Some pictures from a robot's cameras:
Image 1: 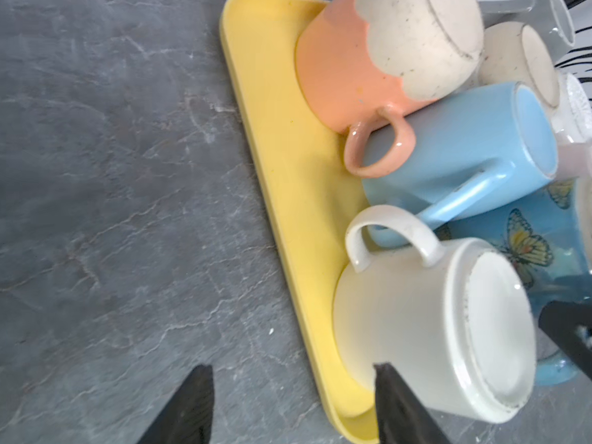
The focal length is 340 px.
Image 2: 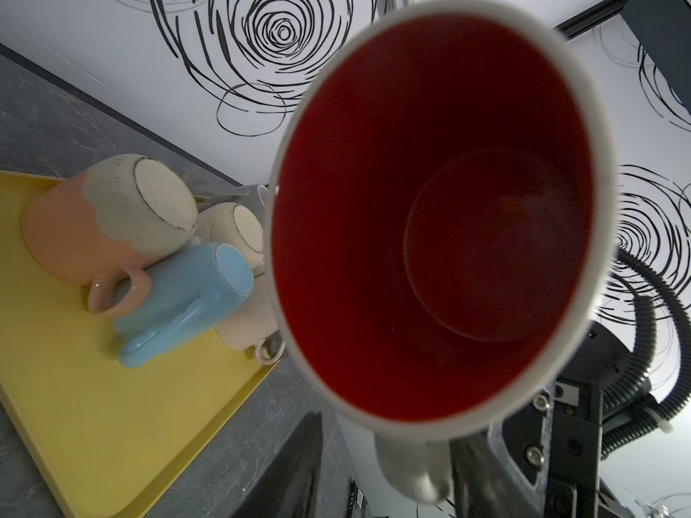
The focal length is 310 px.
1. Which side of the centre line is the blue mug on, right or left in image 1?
Right
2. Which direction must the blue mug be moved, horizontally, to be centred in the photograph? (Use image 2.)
Right
